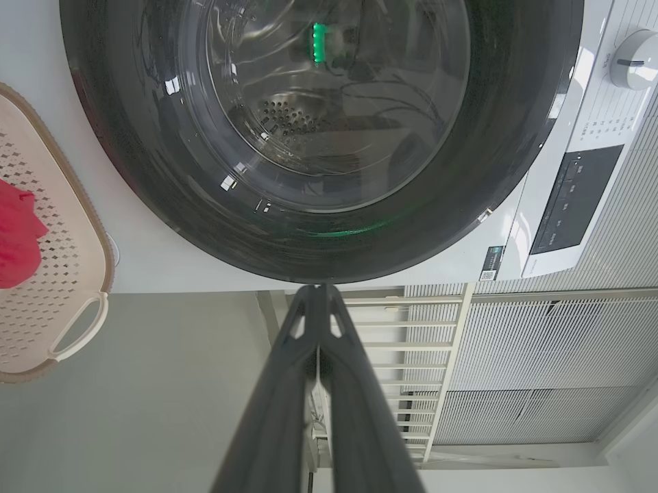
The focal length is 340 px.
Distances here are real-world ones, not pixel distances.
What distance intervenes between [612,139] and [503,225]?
221mm

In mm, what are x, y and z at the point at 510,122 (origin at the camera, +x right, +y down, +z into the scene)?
(193, -132, 366)

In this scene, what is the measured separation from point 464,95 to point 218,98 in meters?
0.292

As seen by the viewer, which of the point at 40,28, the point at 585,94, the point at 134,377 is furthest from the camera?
the point at 134,377

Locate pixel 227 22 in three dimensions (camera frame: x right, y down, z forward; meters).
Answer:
(-0.116, -0.258, 0.384)

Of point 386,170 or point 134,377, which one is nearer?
point 386,170

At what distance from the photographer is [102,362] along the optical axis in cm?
65.1

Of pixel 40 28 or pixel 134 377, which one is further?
pixel 134 377

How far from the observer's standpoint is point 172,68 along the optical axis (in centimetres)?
38.9

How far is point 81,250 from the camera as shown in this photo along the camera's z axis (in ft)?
1.559

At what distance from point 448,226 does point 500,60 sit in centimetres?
18.7

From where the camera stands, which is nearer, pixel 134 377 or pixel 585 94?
pixel 585 94

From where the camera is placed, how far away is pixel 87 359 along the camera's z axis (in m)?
0.609

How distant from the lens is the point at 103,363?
2.137 feet

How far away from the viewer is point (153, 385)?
84.1 cm

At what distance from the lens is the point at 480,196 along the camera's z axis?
0.407 meters

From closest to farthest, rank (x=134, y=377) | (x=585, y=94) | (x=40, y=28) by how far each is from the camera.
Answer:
(x=40, y=28) → (x=585, y=94) → (x=134, y=377)

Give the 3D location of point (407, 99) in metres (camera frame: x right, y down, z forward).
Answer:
(0.096, -0.181, 0.423)

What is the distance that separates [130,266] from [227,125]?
274 millimetres

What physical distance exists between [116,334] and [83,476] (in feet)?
0.918

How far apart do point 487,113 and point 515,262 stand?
379 mm

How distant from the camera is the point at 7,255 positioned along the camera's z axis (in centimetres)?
40.9

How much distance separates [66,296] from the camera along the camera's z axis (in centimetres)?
48.0
